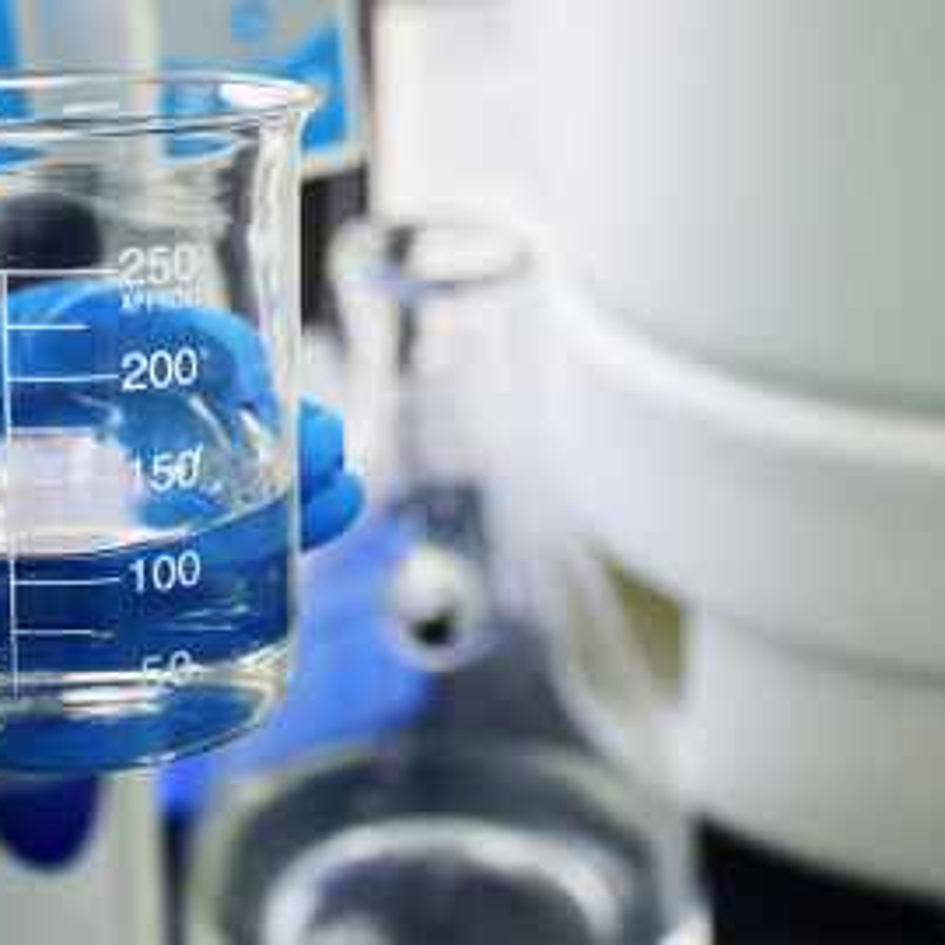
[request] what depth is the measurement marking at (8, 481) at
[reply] 41.9cm
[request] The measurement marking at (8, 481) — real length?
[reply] 5.7cm
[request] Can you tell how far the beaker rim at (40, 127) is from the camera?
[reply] 38.3cm
